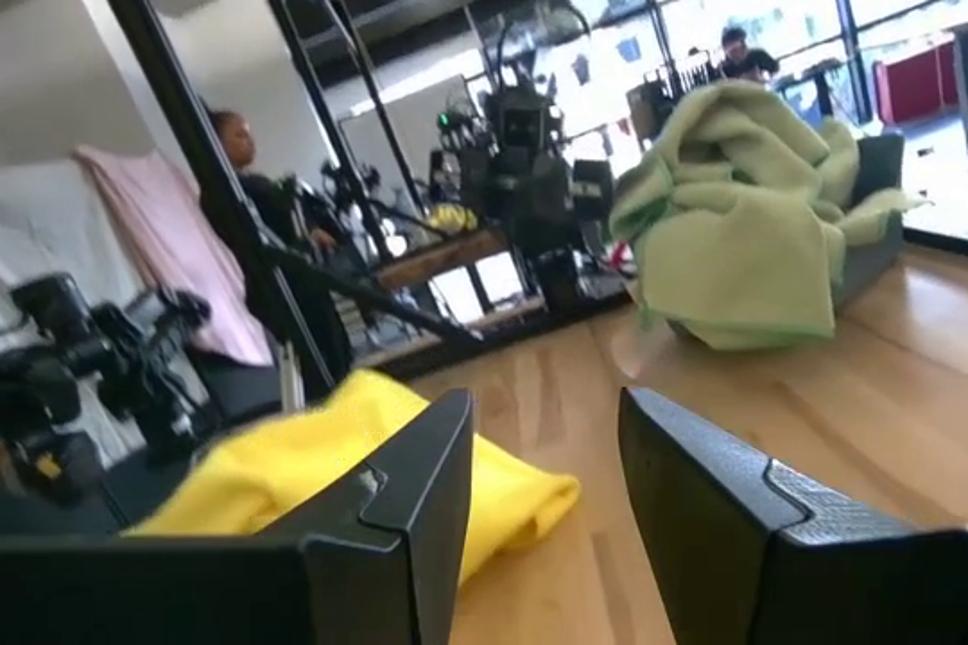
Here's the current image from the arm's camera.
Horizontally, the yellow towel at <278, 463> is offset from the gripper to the left.
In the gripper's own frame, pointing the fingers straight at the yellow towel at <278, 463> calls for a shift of 0.14 m to the left and 0.13 m down.
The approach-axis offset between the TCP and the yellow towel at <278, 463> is 0.17 m.
